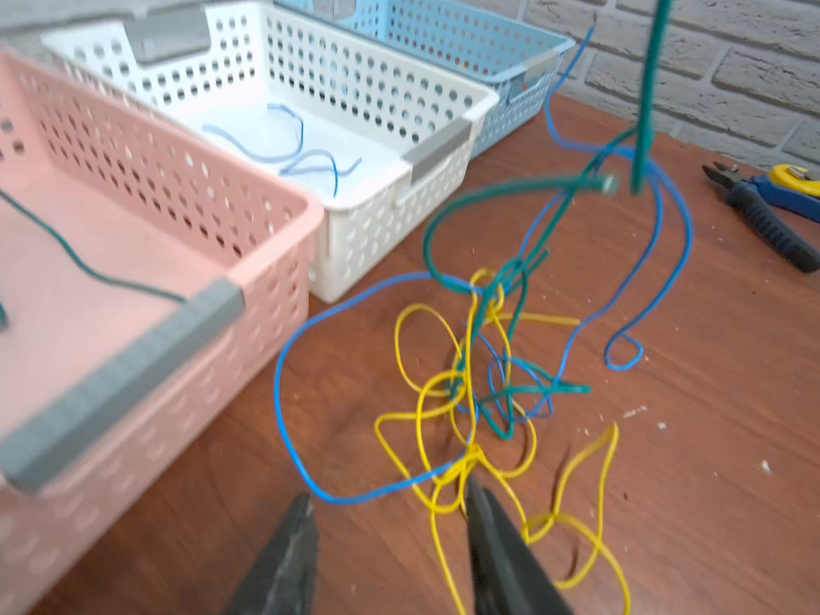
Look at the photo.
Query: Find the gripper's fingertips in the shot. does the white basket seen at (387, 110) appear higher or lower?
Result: Higher.
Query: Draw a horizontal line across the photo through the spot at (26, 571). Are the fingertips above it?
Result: Yes.
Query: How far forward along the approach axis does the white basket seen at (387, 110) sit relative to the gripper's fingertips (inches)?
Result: 13.6 inches.
